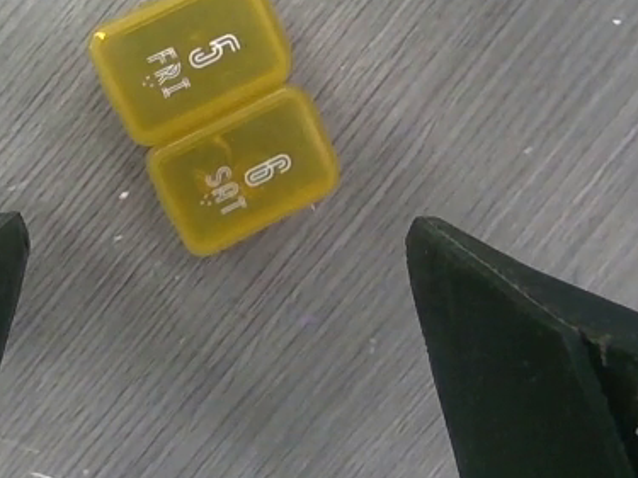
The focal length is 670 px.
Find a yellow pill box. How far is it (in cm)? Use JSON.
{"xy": [206, 48], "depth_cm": 14.7}
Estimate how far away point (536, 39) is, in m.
0.186
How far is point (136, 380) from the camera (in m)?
0.185
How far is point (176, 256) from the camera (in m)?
0.180
